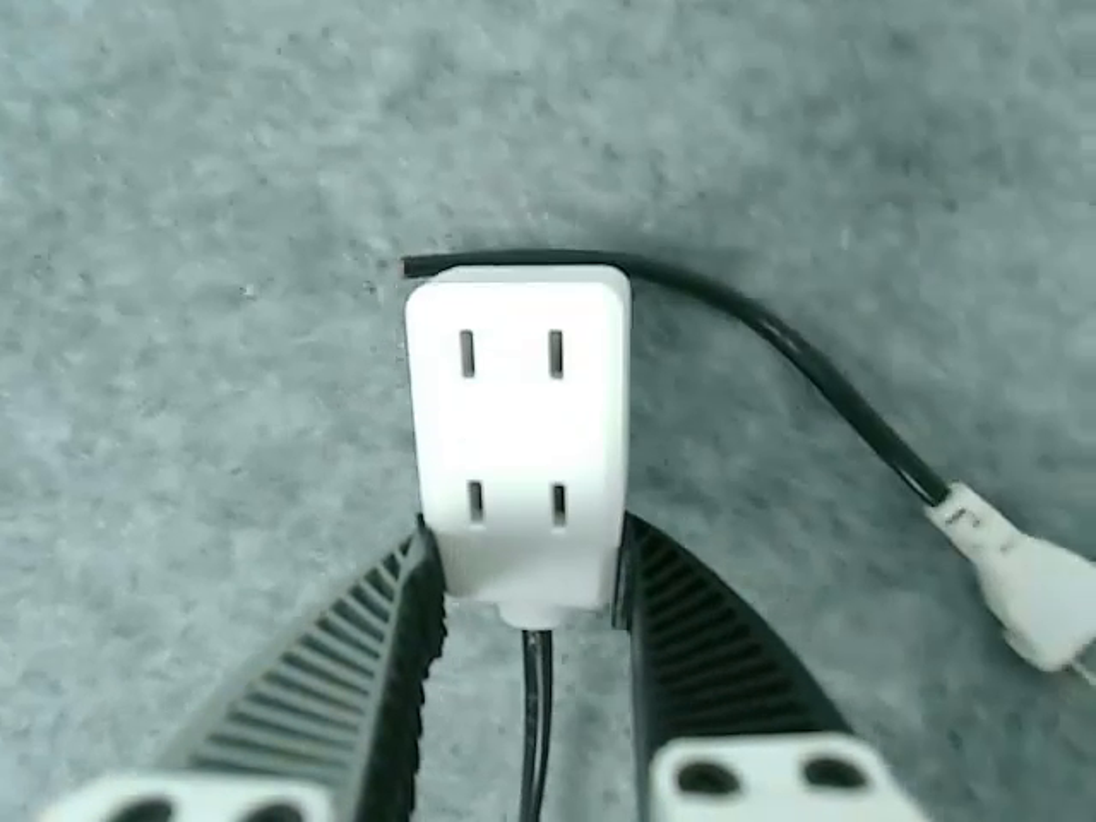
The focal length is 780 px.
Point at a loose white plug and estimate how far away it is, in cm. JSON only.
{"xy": [1028, 591], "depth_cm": 13.4}
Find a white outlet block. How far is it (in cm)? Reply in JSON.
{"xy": [516, 394], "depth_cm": 10.9}
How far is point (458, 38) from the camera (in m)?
0.14
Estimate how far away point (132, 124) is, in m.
0.14
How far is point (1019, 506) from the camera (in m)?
0.15
